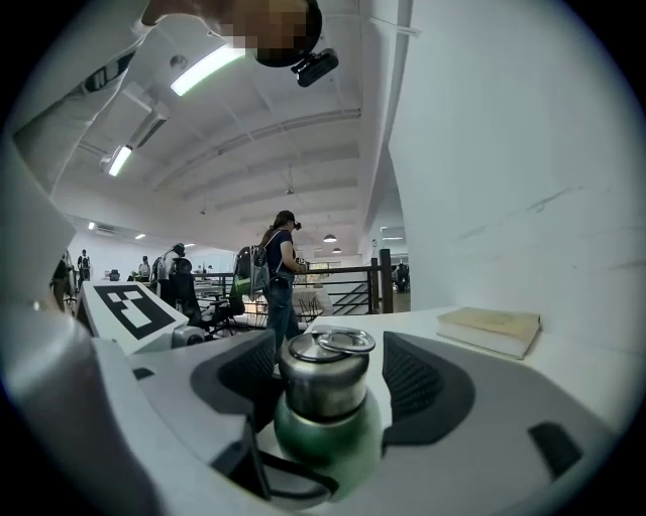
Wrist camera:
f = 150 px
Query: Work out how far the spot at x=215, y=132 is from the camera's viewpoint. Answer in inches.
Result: About 75.4 inches.
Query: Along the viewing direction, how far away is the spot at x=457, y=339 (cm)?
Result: About 25.8 centimeters.
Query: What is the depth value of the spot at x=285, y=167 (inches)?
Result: About 134.2 inches.
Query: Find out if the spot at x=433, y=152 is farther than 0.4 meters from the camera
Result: Yes.
